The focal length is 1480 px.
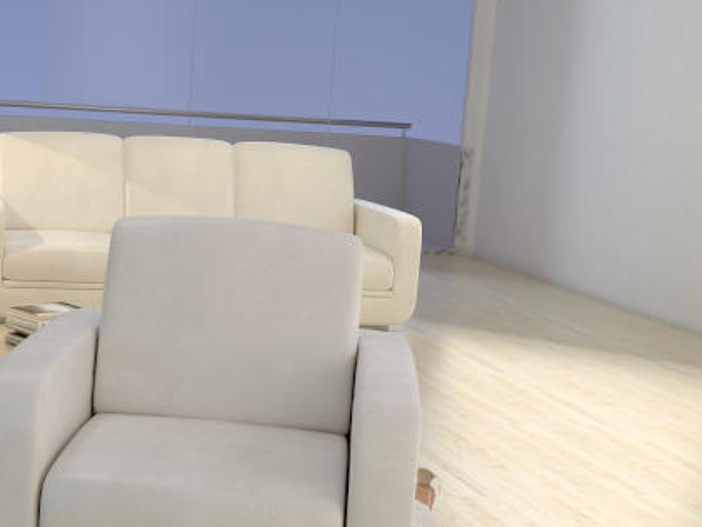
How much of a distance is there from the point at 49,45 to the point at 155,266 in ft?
21.0

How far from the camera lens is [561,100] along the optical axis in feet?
31.6

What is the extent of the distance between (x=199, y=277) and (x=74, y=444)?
1.87 ft

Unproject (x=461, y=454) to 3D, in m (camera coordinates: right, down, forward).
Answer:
(0.37, 0.64, 5.00)

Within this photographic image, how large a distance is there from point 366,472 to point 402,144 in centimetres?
769

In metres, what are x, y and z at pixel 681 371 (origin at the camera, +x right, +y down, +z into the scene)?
(1.49, 0.49, 6.89)

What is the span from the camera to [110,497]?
3013mm

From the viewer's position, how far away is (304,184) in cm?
767

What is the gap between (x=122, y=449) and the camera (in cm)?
320

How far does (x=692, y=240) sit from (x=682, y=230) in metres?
0.11

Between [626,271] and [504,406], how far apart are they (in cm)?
316

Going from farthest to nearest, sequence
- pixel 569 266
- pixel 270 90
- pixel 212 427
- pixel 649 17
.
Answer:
1. pixel 270 90
2. pixel 569 266
3. pixel 649 17
4. pixel 212 427

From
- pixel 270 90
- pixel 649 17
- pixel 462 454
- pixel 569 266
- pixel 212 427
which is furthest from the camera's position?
pixel 270 90

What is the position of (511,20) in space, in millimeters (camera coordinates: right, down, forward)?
(1083, -1656, 10352)

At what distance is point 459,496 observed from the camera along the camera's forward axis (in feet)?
14.7

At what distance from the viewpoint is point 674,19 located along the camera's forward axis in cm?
841

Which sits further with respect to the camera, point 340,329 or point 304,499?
point 340,329

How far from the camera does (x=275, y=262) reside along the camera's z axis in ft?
11.8

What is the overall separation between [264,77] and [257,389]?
6.82 meters

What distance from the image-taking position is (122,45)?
386 inches

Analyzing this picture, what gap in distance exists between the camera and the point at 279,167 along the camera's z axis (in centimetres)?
765

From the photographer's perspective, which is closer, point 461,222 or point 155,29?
point 155,29
